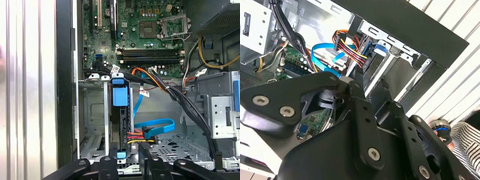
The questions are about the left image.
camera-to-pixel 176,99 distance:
296 mm
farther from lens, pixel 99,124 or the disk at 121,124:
pixel 99,124
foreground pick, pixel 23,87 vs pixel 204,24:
pixel 204,24
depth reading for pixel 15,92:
363 mm
